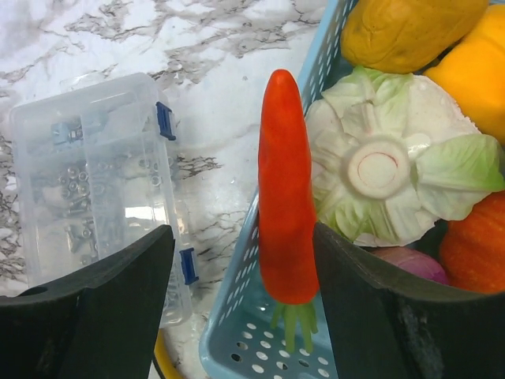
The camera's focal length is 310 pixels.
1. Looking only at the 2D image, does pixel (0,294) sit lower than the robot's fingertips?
Yes
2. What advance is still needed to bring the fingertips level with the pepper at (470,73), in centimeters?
8.8 cm
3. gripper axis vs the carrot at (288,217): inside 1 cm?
No
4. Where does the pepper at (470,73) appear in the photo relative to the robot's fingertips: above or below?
Above
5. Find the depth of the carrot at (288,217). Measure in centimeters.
16.5 cm
